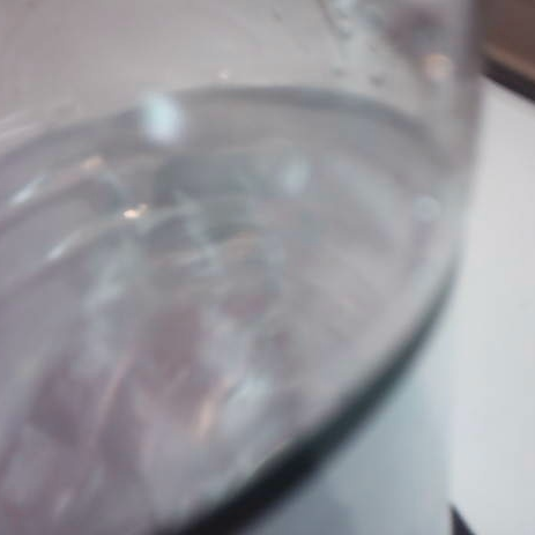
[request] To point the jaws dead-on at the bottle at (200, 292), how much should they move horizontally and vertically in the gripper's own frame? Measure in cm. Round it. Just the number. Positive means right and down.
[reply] [-6, 5]
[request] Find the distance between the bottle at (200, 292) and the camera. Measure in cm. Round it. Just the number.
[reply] 23
